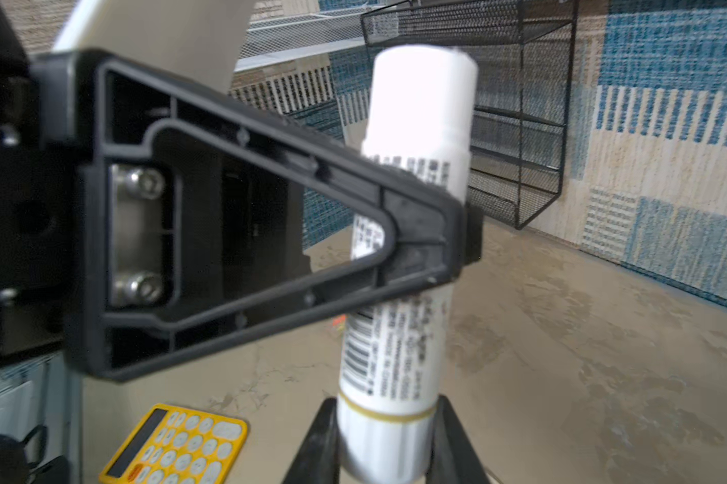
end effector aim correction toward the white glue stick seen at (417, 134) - Right 0.3 inches, up 2.8 inches
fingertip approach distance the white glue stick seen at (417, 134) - 0.4 inches
